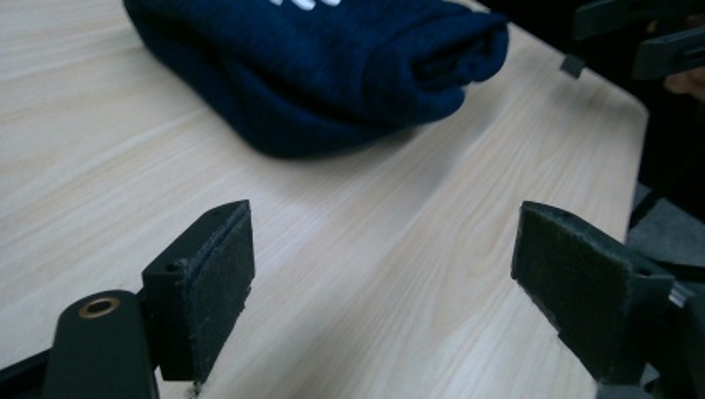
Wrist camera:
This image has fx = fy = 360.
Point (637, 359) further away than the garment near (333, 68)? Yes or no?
No.
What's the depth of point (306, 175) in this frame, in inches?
7.2 in or so.
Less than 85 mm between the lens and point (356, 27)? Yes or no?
No.
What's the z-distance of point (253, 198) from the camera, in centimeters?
It's roughly 16.6 cm from the lens.
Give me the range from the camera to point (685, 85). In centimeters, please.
About 26.6 cm from the camera.
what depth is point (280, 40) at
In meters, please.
It's about 0.166 m away.
